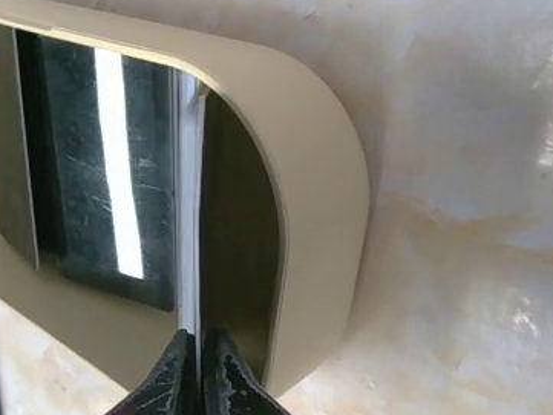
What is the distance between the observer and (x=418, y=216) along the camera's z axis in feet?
0.556

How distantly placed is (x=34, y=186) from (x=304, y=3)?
0.122 m

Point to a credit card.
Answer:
[189, 210]

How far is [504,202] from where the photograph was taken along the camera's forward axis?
6.12 inches

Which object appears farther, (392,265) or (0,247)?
(0,247)

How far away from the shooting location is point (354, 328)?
19.0cm

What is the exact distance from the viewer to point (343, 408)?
199 mm

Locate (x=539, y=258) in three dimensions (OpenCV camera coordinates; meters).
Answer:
(0.059, 0.012, 0.153)

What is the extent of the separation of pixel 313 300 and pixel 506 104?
0.062 m

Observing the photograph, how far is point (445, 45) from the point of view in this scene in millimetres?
156

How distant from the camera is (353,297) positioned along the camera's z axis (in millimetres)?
187

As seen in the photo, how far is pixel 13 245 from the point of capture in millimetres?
257

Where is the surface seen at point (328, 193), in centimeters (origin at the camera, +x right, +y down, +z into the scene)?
(1.2, -0.3, 15.3)

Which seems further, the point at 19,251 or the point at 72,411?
the point at 72,411

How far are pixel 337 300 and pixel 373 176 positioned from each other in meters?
0.033

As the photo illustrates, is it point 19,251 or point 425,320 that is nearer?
point 425,320

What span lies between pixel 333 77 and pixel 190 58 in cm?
4.4

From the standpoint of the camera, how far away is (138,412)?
0.093 meters
